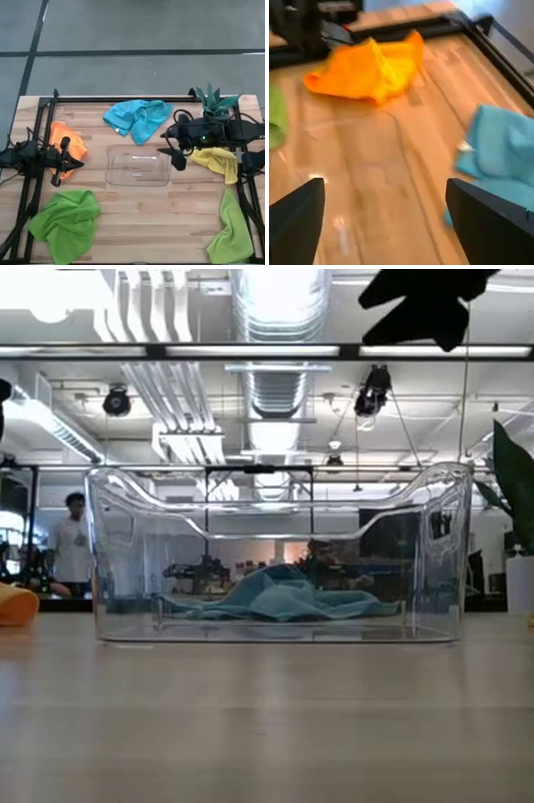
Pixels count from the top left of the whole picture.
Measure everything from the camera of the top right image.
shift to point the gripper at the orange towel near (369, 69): 9 millimeters left and 17 millimeters up
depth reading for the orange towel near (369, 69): 508 millimeters
